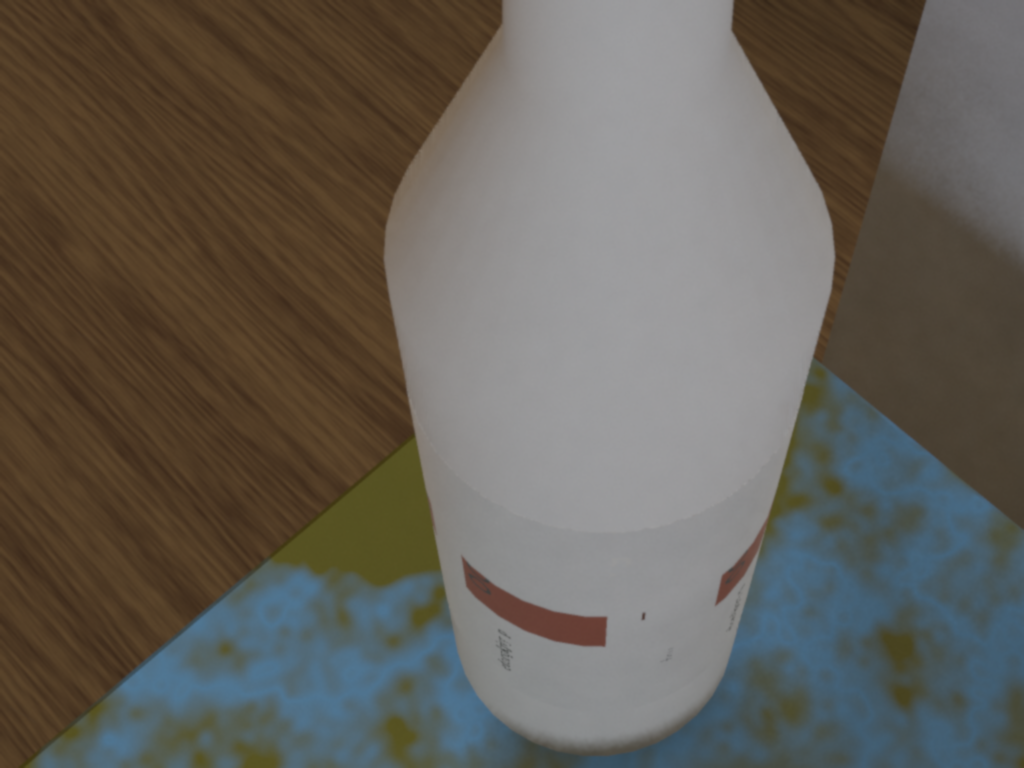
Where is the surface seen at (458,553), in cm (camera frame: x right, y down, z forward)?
(-1.1, 3.5, 33.1)

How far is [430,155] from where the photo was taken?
25.2 cm

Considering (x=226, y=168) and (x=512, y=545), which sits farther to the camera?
(x=226, y=168)

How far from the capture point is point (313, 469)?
134.6 centimetres

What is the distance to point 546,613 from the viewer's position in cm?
32.5

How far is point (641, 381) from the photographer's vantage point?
244mm

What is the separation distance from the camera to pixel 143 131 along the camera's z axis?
1.520m

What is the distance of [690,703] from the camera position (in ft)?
1.320

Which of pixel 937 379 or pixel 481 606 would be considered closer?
pixel 481 606

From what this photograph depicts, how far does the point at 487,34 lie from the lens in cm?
156.3

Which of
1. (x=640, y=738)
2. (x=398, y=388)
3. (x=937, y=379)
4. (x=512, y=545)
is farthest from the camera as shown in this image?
(x=398, y=388)

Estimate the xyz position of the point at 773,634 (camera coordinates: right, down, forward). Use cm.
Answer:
(7.1, 6.8, 42.9)

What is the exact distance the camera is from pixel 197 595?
1296 millimetres

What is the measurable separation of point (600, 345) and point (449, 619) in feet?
0.687

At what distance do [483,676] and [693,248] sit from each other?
19.4 cm

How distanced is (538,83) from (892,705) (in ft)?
0.849

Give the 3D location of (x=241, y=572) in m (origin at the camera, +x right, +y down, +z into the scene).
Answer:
(-0.221, 0.154, 1.304)

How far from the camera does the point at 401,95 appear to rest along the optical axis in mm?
1531

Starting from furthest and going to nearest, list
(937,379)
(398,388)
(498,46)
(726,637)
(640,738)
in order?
(398,388), (937,379), (640,738), (726,637), (498,46)

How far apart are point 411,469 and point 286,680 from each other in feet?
0.229

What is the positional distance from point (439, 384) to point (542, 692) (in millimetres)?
136

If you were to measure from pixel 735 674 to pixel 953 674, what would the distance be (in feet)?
0.189

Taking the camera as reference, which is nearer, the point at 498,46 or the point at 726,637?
the point at 498,46
